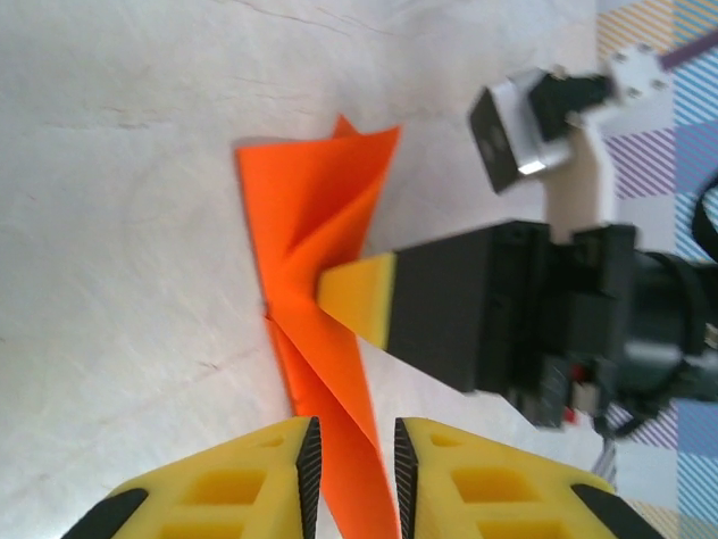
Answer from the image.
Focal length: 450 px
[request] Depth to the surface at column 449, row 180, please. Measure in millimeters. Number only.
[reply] 273
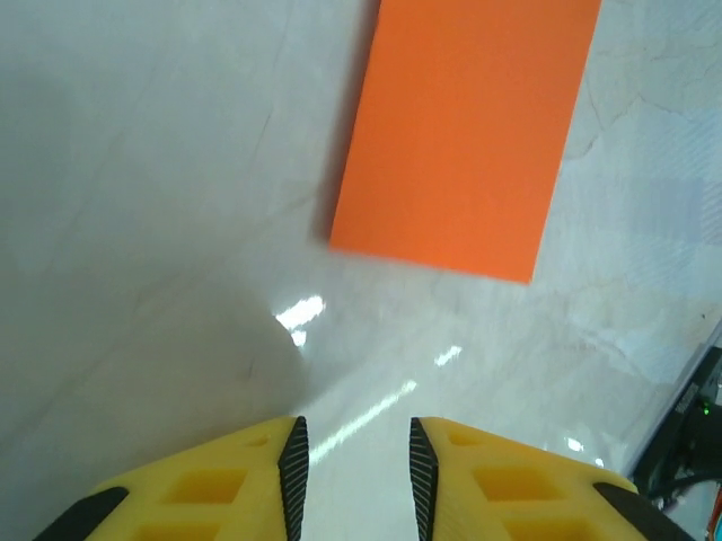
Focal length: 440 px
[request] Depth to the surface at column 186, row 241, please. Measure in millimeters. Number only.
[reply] 74
